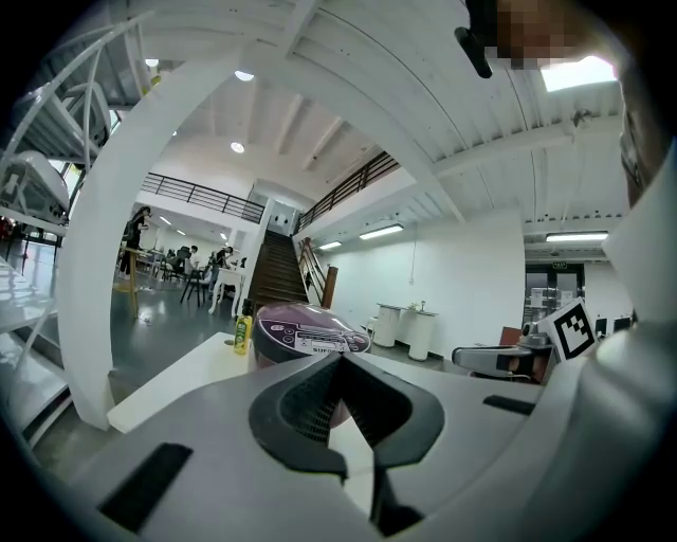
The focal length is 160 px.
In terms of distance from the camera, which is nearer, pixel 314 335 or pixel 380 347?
pixel 314 335

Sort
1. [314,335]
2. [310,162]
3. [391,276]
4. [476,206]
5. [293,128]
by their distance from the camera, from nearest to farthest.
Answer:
[314,335], [476,206], [391,276], [293,128], [310,162]

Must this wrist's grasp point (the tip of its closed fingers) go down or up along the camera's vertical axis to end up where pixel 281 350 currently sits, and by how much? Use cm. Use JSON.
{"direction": "down", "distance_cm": 5.9}

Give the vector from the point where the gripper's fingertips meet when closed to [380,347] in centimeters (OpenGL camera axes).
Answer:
(73.0, -123.3, -248.8)

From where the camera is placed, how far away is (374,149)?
4868 millimetres

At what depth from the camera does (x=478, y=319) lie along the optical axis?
1.894m

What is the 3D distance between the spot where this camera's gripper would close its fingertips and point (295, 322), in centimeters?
20.5

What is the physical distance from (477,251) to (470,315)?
104.2 cm

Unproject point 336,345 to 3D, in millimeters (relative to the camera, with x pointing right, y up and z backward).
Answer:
(-2, -120, -255)

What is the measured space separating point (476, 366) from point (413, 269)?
3.236 meters

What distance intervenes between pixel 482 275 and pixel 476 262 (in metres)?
0.250

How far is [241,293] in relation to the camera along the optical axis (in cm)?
230.9

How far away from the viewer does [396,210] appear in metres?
2.959

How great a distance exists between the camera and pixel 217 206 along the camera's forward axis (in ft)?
16.821

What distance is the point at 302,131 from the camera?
4.873m

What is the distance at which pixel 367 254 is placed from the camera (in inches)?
169.38

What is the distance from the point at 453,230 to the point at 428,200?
0.713 m

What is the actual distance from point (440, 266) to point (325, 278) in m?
2.274

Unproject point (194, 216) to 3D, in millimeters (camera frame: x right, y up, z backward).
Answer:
(-5345, 2148, -4571)

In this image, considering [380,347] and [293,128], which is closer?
[380,347]

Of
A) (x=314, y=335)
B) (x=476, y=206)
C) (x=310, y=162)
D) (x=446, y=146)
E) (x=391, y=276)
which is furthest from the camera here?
(x=310, y=162)

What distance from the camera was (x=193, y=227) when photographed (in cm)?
512.3

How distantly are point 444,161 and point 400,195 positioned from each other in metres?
0.794

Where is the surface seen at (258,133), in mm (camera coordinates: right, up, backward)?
(-3272, 5801, -4940)

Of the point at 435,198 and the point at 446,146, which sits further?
the point at 435,198

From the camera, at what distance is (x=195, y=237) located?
17.283 feet

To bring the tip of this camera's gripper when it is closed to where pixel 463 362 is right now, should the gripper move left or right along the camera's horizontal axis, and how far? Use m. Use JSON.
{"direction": "right", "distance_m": 0.166}
